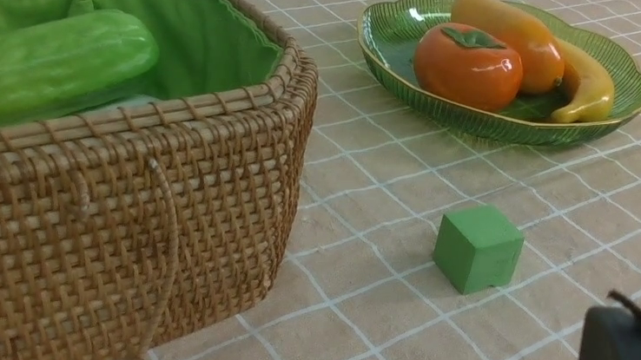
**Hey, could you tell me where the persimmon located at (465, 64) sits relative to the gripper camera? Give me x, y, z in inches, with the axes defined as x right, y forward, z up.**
(3.7, 24.2, 3.1)

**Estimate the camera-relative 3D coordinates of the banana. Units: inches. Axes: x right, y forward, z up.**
(7.7, 25.2, 2.6)

